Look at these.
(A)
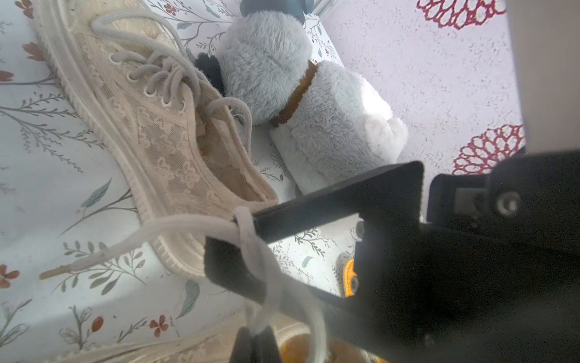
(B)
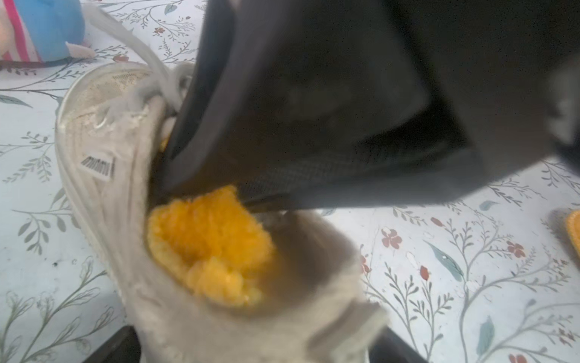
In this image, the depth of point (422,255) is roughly 0.184 m.
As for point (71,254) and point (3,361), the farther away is point (71,254).
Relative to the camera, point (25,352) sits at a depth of 0.101 m.
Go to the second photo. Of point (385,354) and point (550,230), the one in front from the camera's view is point (385,354).
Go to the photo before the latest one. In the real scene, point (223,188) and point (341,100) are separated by 0.166 m, point to point.
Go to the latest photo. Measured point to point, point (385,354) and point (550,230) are 0.221 m apart.
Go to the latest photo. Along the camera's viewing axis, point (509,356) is 0.156 m out.
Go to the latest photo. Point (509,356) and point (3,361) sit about 0.263 m from each other.
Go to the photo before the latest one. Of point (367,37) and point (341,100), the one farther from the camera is point (367,37).
